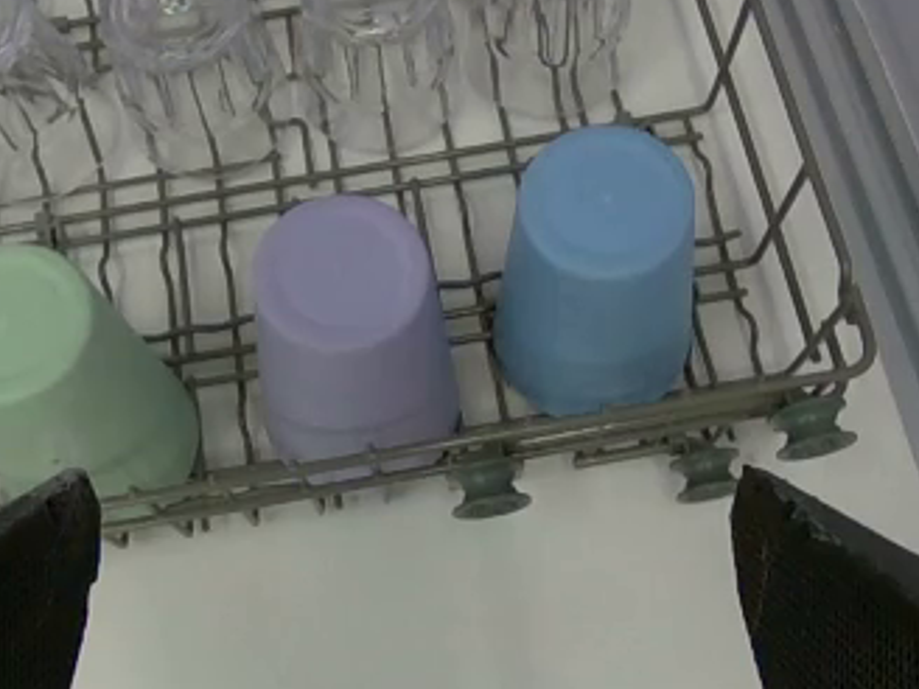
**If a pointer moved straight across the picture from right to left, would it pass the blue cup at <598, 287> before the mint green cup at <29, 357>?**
Yes.

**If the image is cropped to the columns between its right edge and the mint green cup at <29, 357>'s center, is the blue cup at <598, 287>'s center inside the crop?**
Yes.

